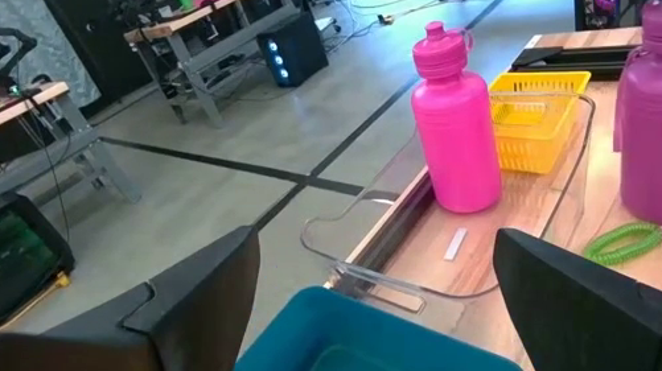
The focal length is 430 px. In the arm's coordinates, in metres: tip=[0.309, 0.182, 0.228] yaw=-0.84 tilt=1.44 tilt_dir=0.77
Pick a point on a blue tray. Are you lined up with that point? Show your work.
Blue tray: at (354, 346)
Going straight down, the gripper lands: below the picture
Gap right in the picture ~ -0.073 m
Gap up in the picture ~ 0.160 m
Picture right, in the arm's axes = (cos(yaw), sin(yaw)) = (cos(-0.84), sin(-0.84)) = (0.667, -0.745)
Picture up, in the arm's axes = (-sin(yaw), cos(yaw)) = (0.745, 0.667)
Move = gap right * picture right + gap up * picture up = -0.073 * (0.667, -0.745) + 0.160 * (0.745, 0.667) = (0.071, 0.161) m
Goal = tip + move = (0.309, 0.182) + (0.071, 0.161) = (0.380, 0.343) m
Distance to move = sqrt(0.071**2 + 0.161**2) = 0.176 m
Lined up (within 0.02 m)? 0.176 >= 0.02, so no
